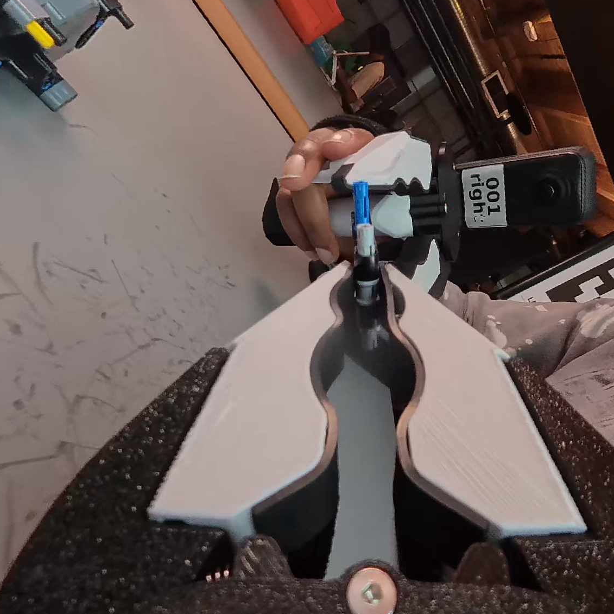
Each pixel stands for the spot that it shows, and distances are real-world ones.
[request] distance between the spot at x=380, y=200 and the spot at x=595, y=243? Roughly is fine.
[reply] 29 inches.
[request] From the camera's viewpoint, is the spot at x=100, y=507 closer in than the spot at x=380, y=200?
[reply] Yep.
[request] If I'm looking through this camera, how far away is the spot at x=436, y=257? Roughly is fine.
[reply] 10 inches.
